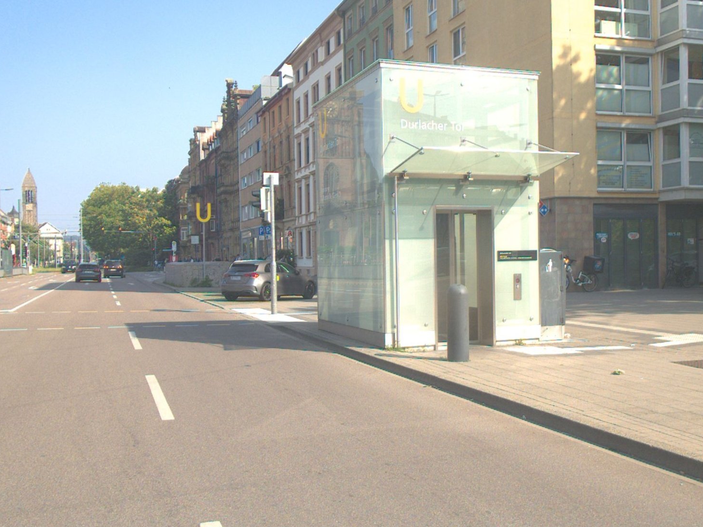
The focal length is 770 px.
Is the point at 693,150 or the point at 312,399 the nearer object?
the point at 312,399

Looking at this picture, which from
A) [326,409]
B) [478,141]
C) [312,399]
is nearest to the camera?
[326,409]

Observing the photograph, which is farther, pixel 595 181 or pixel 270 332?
pixel 595 181

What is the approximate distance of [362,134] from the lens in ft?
41.3

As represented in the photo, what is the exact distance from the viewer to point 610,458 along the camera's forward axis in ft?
20.0

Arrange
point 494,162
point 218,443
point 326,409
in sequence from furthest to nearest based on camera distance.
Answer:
point 494,162, point 326,409, point 218,443

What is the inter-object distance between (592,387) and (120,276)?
71225 millimetres

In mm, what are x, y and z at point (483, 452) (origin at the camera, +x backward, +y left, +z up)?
(-6327, -1085, -1477)

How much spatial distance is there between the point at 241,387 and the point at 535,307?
5463 mm

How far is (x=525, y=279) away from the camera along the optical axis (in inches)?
497

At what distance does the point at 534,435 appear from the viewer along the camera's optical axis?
6960 millimetres

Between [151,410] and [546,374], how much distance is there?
4.80m

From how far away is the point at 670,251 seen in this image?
28.4 metres

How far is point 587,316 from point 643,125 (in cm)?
1303

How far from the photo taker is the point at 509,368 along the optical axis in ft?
34.1

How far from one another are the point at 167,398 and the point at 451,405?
3.26 m

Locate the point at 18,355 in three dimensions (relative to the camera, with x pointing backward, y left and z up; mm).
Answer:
(-13050, 5539, -1454)

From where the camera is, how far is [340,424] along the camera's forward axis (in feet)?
24.6

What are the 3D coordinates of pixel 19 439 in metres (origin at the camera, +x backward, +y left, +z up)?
(-7.03, 2.97, -1.50)

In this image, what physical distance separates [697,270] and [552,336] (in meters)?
19.0

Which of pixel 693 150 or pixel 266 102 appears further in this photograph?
pixel 266 102

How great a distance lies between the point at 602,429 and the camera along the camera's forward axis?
21.6ft

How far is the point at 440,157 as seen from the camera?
10.9 meters
